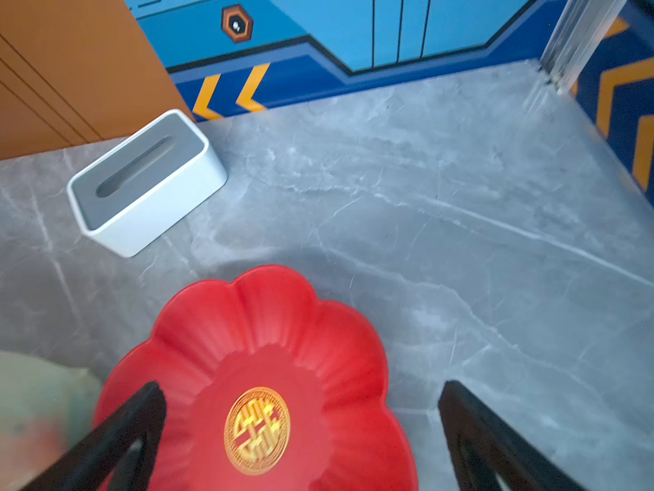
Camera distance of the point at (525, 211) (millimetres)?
Around 311 millimetres.
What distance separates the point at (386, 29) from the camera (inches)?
Around 15.5 inches.
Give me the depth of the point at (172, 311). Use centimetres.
Around 25.5 centimetres.
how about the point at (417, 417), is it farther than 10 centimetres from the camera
Yes.
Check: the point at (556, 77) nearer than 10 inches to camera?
No.
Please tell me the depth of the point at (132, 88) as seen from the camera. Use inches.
Around 16.9 inches.
